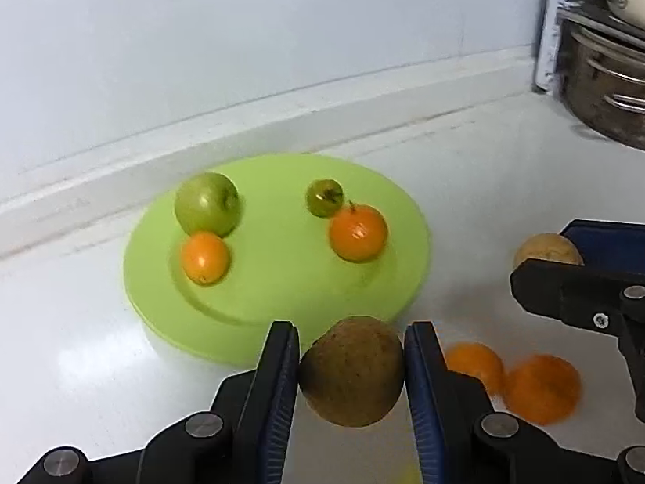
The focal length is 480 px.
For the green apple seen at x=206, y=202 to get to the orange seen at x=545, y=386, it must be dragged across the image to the right.
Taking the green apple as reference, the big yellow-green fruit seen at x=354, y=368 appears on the right side in the photo.
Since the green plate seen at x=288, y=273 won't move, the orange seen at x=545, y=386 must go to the left in the image to meet it.
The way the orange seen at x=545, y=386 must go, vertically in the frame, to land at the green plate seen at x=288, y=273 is up.
